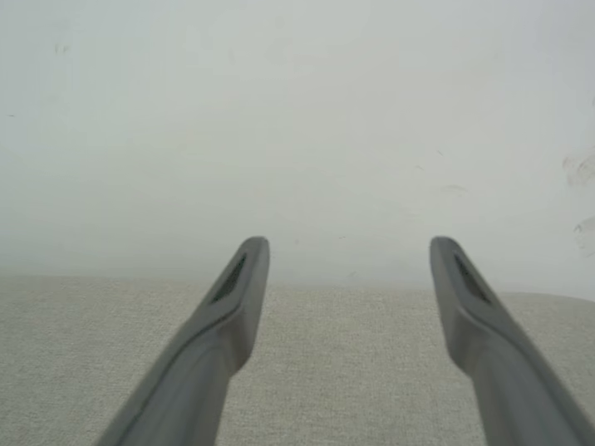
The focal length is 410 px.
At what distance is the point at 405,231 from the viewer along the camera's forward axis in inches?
23.88

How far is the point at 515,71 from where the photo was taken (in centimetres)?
49.5

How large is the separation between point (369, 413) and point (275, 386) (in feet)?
0.256

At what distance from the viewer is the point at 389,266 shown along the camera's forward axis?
634 millimetres

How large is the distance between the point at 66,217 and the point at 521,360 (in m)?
0.744

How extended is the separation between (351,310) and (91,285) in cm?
30.5

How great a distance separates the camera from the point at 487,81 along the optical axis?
0.506 m

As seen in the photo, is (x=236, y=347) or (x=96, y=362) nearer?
(x=236, y=347)

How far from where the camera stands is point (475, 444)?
0.893ft

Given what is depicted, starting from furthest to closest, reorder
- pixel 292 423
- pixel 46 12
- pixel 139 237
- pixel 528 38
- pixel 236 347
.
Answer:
pixel 139 237 > pixel 46 12 > pixel 528 38 > pixel 292 423 > pixel 236 347

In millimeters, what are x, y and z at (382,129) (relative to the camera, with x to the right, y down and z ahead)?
(117, -129, 551)

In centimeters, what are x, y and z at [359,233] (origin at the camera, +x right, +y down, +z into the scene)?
(9.5, 1.6, 62.0)

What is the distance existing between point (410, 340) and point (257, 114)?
365 millimetres

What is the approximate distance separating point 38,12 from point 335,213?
18.85 inches

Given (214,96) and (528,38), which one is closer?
(528,38)

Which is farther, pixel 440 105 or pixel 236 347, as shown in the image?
pixel 440 105

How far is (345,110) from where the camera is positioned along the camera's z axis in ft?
1.805

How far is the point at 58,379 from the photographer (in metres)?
0.351

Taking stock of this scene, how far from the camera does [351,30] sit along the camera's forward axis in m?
0.509

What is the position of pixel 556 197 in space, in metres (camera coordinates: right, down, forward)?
(0.374, -0.038, 0.551)

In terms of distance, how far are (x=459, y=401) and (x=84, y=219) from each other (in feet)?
2.028

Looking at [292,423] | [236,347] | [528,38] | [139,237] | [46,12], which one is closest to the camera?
[236,347]

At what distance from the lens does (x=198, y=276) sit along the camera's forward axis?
692 millimetres
